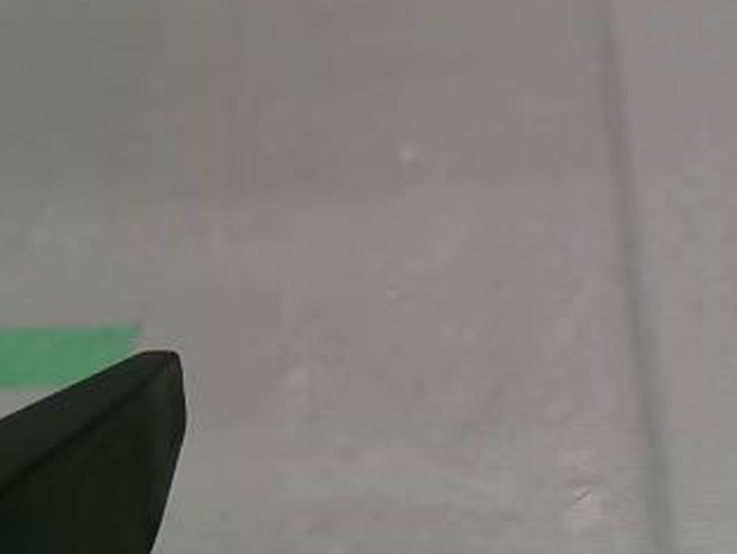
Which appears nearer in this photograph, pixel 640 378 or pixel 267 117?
pixel 640 378

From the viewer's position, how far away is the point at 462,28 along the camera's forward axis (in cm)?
30.2

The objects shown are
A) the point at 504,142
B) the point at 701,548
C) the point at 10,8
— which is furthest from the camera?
the point at 10,8

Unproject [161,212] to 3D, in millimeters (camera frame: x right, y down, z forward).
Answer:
(-67, -22, 299)

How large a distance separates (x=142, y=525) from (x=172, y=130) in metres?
0.223

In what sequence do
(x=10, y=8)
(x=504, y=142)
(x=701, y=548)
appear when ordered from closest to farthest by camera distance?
(x=701, y=548) < (x=504, y=142) < (x=10, y=8)

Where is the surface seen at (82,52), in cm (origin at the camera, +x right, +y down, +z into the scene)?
(-9.8, -7.7, 31.1)

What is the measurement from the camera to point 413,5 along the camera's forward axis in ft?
1.000

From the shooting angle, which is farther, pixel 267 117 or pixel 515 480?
pixel 267 117

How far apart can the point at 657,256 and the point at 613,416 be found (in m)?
0.054

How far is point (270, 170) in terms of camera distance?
299 millimetres

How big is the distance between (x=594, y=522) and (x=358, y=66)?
16.7 cm

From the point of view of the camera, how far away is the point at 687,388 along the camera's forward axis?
277mm

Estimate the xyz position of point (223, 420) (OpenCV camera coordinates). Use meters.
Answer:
(-0.045, 0.045, 0.287)

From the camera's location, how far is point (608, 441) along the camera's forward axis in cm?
27.7

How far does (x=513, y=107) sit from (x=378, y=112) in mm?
45

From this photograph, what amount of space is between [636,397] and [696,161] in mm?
81

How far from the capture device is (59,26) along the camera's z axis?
313 millimetres

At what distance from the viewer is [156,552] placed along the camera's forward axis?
0.282 metres

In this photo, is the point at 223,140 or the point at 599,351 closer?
the point at 599,351

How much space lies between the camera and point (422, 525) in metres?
0.277

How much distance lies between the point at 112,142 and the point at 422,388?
13.2cm

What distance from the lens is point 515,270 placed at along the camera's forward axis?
0.287 metres
